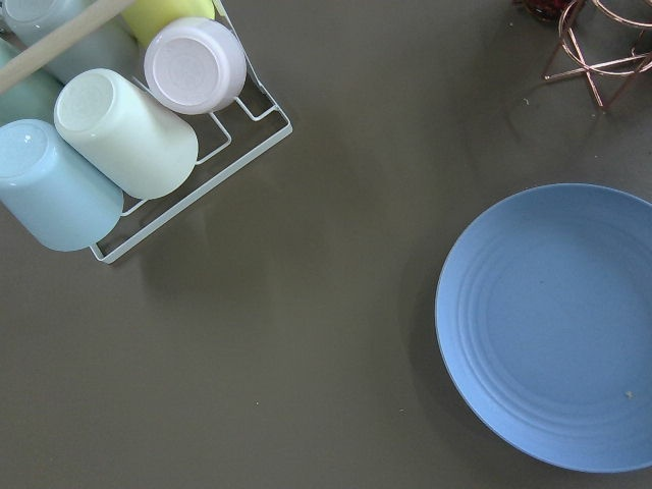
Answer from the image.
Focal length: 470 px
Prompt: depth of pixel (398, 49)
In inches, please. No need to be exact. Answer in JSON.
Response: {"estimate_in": 19}

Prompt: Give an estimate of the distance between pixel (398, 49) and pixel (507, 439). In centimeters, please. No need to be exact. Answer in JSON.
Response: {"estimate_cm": 38}

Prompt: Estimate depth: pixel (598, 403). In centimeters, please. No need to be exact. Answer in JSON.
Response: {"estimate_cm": 38}

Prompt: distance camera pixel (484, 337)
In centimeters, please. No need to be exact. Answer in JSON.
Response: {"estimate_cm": 40}

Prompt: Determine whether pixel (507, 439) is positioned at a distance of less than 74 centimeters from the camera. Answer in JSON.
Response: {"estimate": true}

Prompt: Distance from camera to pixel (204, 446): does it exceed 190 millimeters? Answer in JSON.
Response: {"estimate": true}

